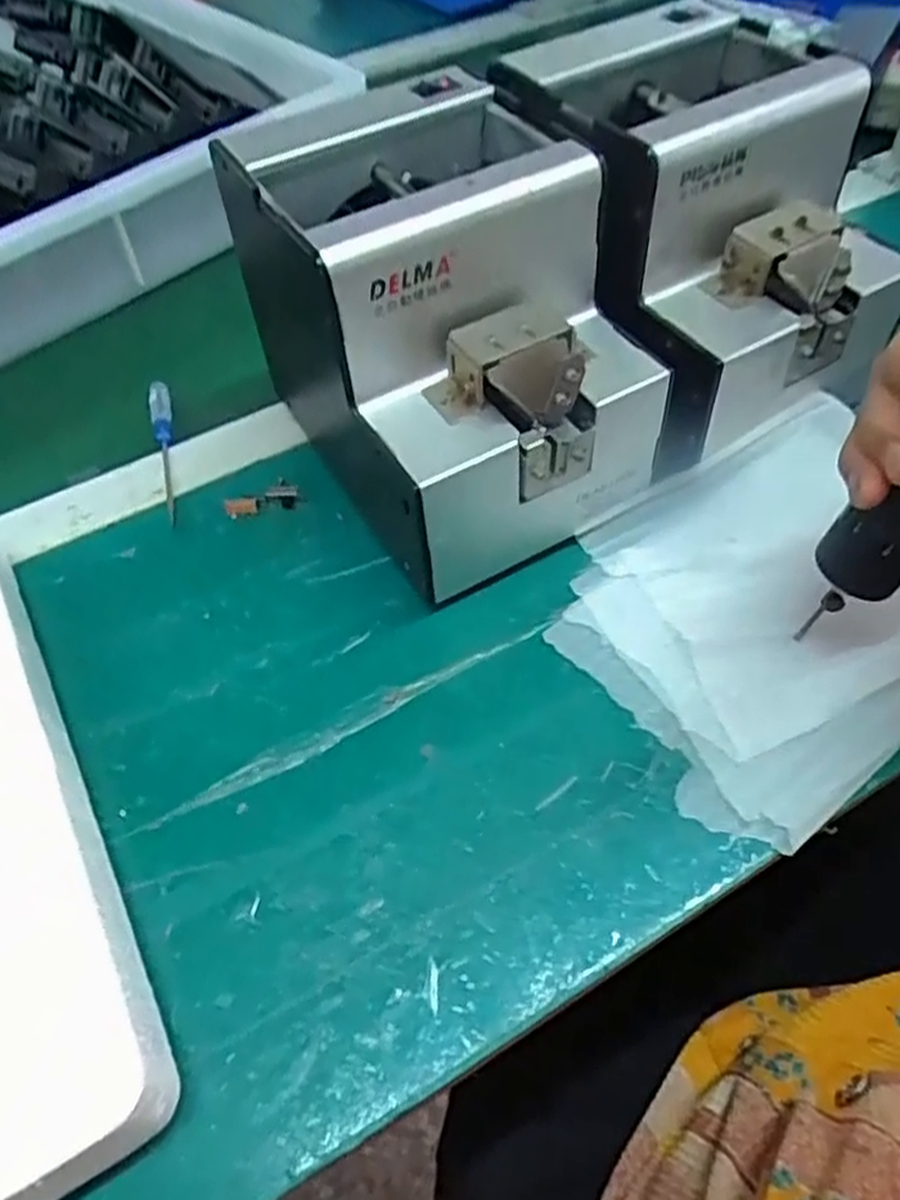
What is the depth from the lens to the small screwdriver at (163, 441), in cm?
44.6
